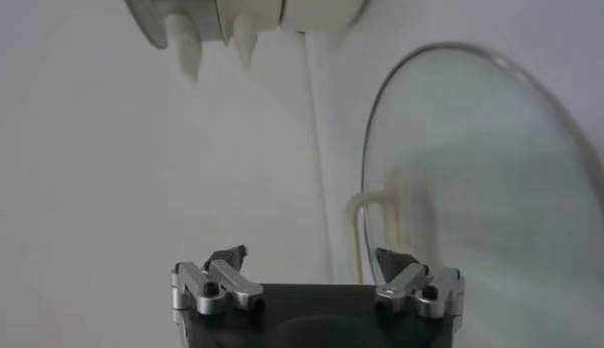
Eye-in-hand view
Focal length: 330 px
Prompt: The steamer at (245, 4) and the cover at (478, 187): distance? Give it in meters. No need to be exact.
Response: Best guess: 0.24 meters.

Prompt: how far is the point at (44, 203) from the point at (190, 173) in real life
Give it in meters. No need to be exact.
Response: Around 0.24 meters, point to point.

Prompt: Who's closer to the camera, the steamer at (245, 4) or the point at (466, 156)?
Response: The point at (466, 156) is closer.

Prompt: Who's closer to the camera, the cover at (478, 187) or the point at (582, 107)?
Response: the point at (582, 107)

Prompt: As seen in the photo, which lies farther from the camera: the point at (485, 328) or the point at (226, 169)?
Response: It's the point at (226, 169).

